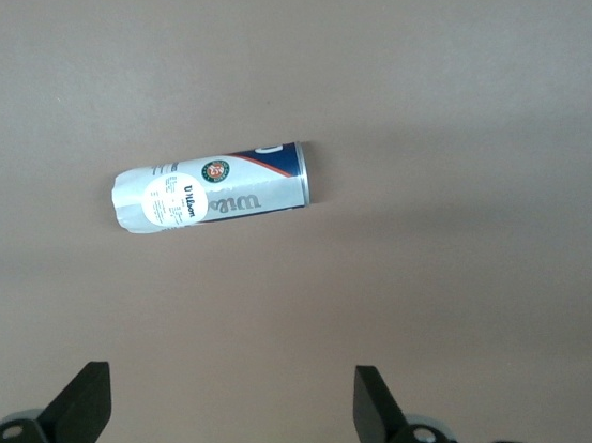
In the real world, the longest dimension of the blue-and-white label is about 21 centimetres.
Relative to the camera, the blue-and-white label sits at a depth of 44 centimetres.
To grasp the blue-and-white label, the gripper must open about 7 centimetres.
